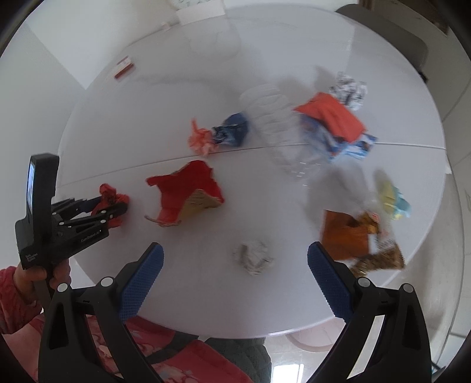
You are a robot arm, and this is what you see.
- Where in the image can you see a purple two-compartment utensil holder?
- I can't find the purple two-compartment utensil holder in this picture.
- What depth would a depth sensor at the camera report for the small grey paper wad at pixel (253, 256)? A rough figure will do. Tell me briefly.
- Roughly 0.20 m from the viewpoint.
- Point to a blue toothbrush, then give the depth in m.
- There isn't a blue toothbrush in this view.
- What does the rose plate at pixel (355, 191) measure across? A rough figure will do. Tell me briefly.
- There isn't a rose plate in this view.
